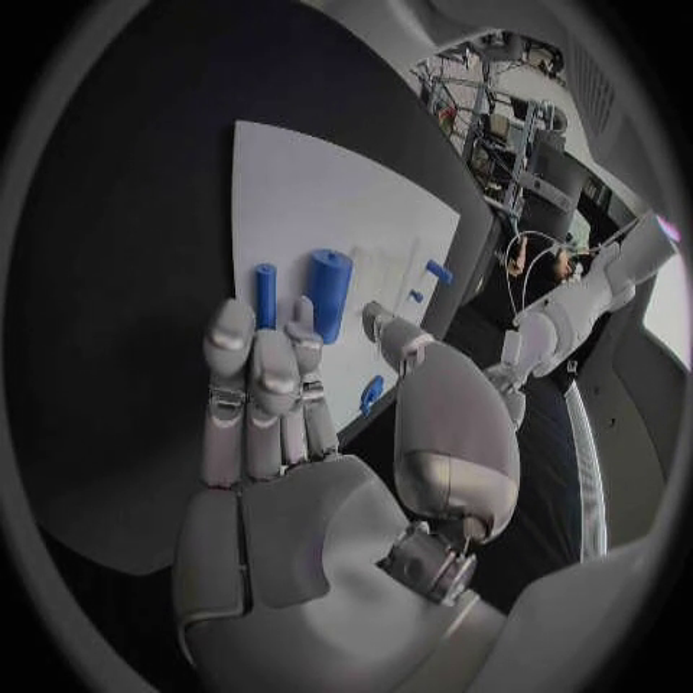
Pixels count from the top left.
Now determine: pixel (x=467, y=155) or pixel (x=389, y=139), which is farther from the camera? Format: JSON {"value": "pixel (x=467, y=155)"}
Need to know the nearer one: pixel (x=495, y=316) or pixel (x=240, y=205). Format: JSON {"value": "pixel (x=240, y=205)"}
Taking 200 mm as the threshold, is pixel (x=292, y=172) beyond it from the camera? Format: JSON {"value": false}
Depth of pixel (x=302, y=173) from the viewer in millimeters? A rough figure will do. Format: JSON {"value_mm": 111}
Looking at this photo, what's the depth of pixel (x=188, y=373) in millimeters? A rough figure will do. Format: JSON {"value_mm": 125}
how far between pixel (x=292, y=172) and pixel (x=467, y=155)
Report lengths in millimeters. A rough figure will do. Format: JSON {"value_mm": 1321}
